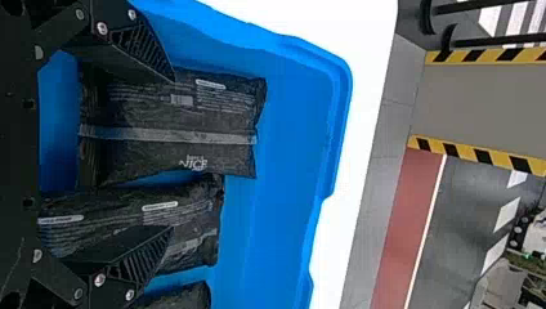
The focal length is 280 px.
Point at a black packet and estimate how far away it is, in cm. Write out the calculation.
Position in the image: (157, 128)
Edges: (80, 125), (255, 132)
Size in pixels = sqrt((255 - 80)^2 + (132 - 125)^2) = 175 px
Real size: about 12.2 cm
Depth = focal length * real size / size in pixels = 280 * 12.2 / 175 = 19.5 cm
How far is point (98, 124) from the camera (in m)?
0.170
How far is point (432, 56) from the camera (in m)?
2.020
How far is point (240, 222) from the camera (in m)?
0.289
